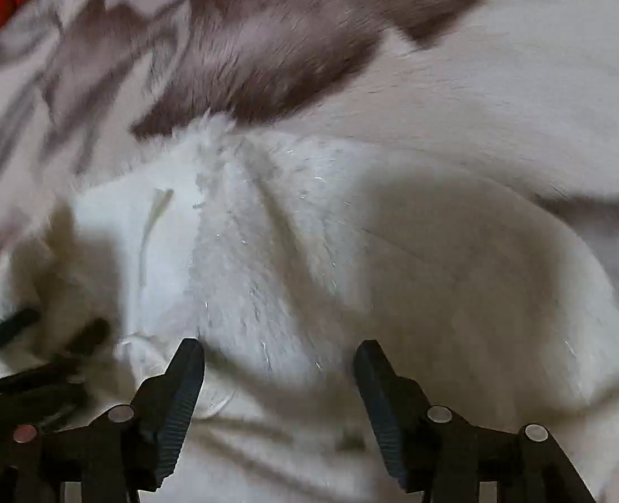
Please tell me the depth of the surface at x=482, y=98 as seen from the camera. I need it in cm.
14.6 cm

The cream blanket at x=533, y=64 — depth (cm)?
13.8 cm

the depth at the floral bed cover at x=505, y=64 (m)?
0.143 m

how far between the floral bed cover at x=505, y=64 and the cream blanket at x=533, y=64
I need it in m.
0.018 m

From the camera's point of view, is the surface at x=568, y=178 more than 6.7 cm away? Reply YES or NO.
YES

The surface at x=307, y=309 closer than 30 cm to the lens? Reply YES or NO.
YES

